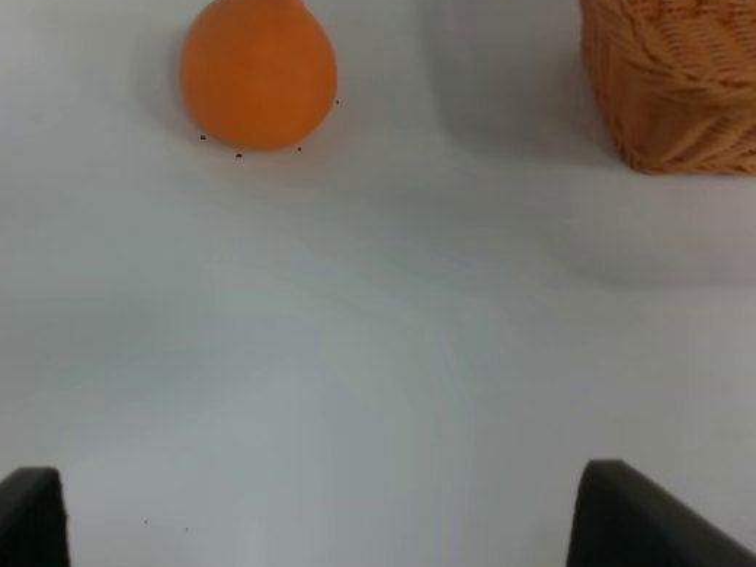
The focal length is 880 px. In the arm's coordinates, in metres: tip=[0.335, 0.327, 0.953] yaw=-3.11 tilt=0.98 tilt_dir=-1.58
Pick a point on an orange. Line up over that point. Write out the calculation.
Orange: at (256, 64)
Going straight down, the gripper lands: below the image
Error right in the image ≈ -0.011 m
Error up in the image ≈ 0.297 m
Image right, in the arm's axes = (cos(yaw), sin(yaw)) = (cos(-3.11), sin(-3.11)) = (-1.000, -0.032)
Image up, in the arm's axes = (-sin(yaw), cos(yaw)) = (0.032, -1.000)
Move = error right × image right + error up × image up = -0.011 × (-1.000, -0.032) + 0.297 × (0.032, -1.000) = (0.021, -0.297) m
Target = tip + move = (0.335, 0.327) + (0.021, -0.297) = (0.356, 0.030) m
Length of the move = √(0.021² + (-0.297)²) = 0.298 m
Lined up to begin with (within 0.02 m)? 0.298 ≥ 0.02, so no
